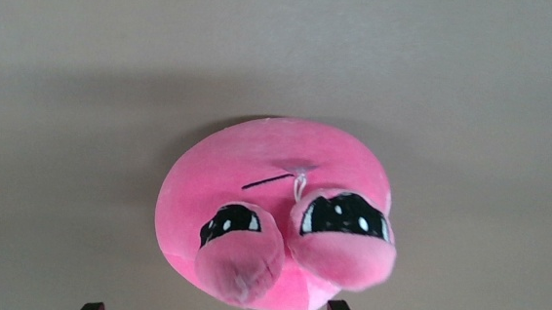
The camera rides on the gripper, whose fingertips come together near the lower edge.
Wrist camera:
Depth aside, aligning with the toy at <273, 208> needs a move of 1.2 inches right and 1.2 inches up.
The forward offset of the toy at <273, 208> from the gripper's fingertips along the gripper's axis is 2.4 inches.
